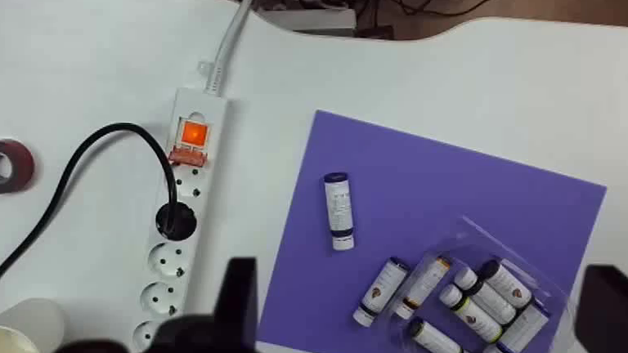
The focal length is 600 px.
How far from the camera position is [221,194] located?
61.9cm

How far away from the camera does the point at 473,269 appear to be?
0.645 m

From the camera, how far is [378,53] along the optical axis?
611 mm

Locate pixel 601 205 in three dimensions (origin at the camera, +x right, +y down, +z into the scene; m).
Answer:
(0.312, 0.032, 0.654)

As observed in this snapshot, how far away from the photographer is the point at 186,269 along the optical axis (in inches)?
23.16

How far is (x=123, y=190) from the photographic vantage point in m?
0.610

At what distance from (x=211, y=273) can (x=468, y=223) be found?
280 millimetres

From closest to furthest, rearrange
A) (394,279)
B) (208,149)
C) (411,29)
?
(208,149) → (394,279) → (411,29)

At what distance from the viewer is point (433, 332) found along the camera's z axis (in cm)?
62.6

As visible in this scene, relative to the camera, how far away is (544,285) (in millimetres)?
656

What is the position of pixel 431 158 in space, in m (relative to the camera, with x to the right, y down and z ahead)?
(0.122, -0.018, 0.629)

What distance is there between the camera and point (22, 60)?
22.99 inches

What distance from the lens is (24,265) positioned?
61.4cm

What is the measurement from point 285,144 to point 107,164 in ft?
0.593

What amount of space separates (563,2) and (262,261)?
3.429 ft

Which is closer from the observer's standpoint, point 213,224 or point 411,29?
point 213,224

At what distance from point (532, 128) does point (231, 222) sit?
0.330 meters

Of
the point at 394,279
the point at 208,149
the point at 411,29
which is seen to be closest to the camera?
the point at 208,149

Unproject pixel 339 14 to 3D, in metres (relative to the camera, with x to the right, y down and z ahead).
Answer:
(0.053, -0.336, 1.273)

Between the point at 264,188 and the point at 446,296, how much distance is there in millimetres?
223

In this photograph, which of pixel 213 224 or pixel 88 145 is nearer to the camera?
pixel 88 145

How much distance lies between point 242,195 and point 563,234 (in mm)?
350

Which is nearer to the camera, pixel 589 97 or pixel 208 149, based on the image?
pixel 208 149
